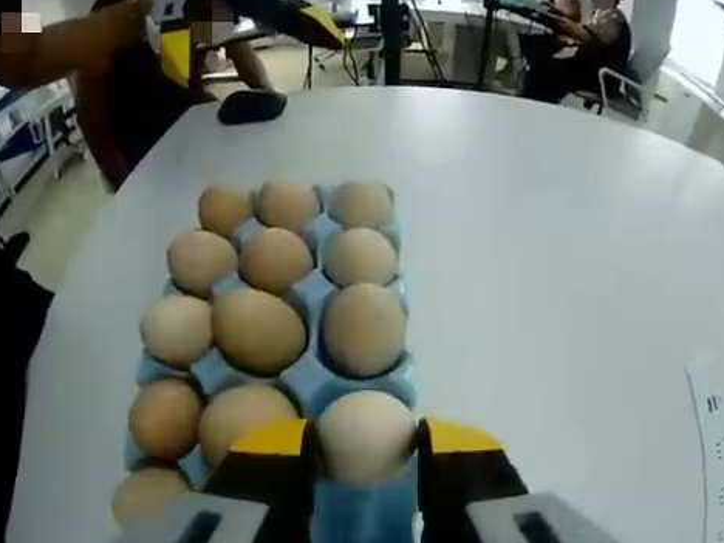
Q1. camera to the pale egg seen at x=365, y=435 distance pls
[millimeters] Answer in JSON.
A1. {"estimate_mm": 94}

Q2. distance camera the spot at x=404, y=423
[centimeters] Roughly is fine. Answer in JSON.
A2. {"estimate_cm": 10}

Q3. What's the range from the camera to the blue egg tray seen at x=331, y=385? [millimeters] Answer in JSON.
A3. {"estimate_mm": 137}

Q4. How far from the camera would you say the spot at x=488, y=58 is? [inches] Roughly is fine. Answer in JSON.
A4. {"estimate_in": 52}

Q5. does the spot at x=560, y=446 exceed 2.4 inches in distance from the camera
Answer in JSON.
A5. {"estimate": true}

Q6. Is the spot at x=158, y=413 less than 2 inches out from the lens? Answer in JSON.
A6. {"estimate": false}

